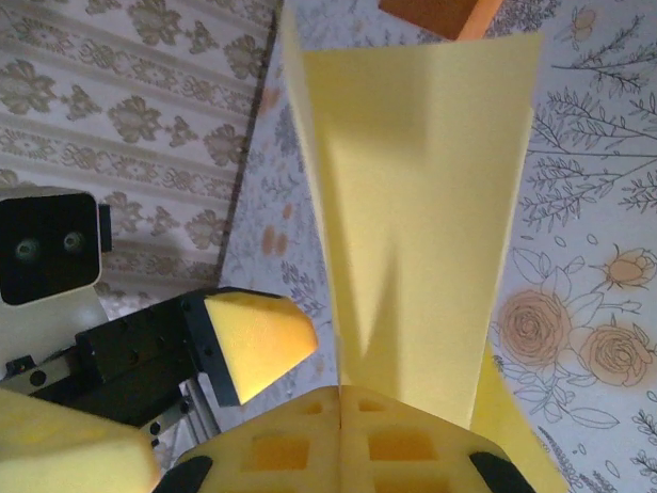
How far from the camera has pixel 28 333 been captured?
0.174 metres

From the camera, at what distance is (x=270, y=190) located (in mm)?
542

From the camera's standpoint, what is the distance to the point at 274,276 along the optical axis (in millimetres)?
494

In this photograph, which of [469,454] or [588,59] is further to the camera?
[588,59]

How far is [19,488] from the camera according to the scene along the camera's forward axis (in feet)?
0.311

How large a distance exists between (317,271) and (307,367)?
93mm

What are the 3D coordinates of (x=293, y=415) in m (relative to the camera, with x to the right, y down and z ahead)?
(-0.006, 0.031, 0.076)

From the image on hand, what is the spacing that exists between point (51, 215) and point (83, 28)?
1.736ft

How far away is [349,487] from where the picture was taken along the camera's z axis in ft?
0.181

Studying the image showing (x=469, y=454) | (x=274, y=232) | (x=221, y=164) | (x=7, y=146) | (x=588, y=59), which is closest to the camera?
(x=469, y=454)

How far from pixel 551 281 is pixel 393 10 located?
0.251m

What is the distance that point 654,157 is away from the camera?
18.1 centimetres

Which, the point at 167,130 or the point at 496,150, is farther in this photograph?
the point at 167,130

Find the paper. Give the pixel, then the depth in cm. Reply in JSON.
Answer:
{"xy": [418, 205], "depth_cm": 10.9}

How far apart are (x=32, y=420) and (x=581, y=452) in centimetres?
21.6

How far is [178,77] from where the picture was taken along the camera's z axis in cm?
62.5

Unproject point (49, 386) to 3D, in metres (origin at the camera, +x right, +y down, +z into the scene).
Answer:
(-0.114, 0.057, 0.170)

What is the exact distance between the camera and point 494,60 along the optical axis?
10.0cm
